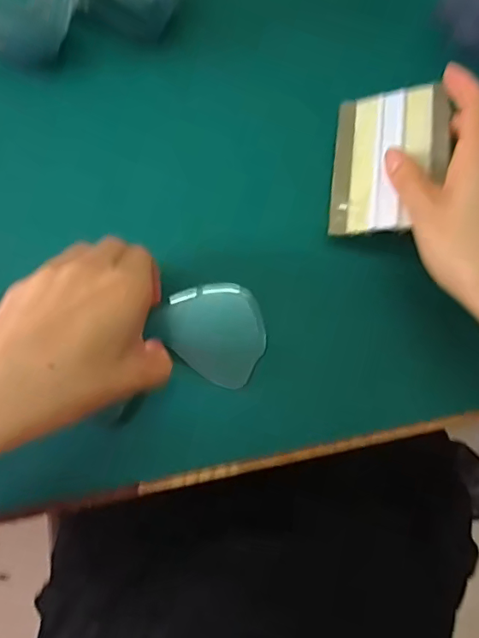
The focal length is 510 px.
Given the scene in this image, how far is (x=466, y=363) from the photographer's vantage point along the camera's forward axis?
0.334 metres

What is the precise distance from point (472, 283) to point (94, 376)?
199mm

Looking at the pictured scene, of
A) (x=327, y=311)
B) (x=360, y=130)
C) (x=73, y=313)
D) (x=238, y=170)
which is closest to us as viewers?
(x=73, y=313)

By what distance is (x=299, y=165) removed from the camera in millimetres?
511

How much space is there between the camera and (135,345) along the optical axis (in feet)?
0.892

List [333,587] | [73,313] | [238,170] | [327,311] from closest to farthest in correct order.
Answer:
1. [73,313]
2. [327,311]
3. [333,587]
4. [238,170]

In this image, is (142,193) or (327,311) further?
(142,193)

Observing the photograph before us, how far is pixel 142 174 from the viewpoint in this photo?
0.468 m

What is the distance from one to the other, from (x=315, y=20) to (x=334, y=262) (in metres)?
0.275

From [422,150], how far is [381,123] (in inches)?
1.48

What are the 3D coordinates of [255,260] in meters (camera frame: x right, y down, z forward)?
(0.017, -0.061, 0.520)

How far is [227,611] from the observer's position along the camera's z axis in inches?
17.70

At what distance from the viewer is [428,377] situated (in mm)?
359

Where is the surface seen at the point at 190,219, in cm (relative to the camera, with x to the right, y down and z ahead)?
(-4.9, -9.9, 49.9)

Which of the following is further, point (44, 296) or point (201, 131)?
point (201, 131)

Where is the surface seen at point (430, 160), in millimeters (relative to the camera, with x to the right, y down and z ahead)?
(121, -101, 312)

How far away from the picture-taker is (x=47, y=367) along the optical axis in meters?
0.236

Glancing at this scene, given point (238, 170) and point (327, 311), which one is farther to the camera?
point (238, 170)

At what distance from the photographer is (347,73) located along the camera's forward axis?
491 millimetres

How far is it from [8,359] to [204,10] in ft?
1.246

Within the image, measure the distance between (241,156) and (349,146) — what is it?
183 millimetres

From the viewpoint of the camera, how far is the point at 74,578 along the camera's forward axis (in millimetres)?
448

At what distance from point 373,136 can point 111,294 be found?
206 millimetres
